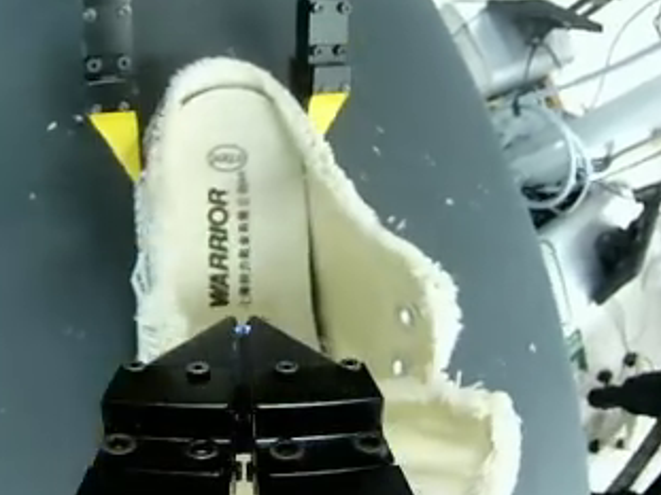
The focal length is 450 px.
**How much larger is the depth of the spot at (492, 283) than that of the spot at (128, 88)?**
about 12.9 centimeters

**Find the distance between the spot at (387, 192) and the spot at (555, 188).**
about 88.3 centimeters

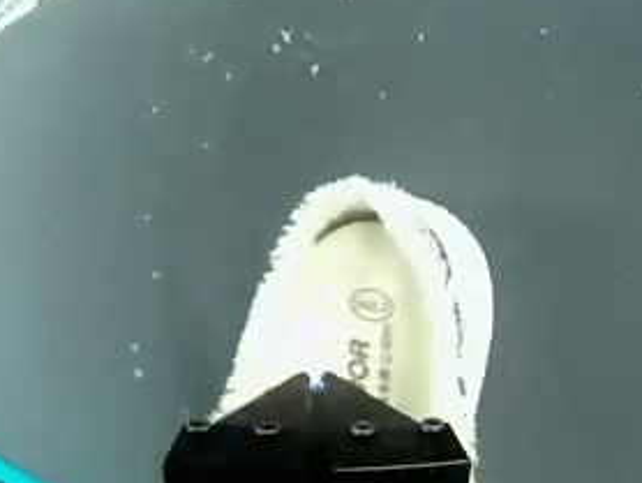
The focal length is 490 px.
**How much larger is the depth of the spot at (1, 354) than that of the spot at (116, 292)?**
about 6.1 centimeters

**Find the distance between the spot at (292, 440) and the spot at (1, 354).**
about 34.7 centimeters

